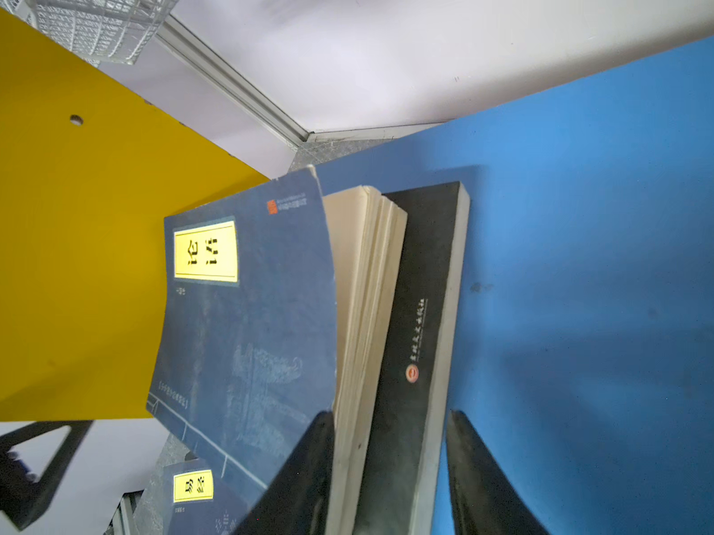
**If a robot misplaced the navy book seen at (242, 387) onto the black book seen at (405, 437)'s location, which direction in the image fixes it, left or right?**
left

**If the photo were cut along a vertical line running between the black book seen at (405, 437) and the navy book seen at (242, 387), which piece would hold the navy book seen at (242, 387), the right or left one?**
left

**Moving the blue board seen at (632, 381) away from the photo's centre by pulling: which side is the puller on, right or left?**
right

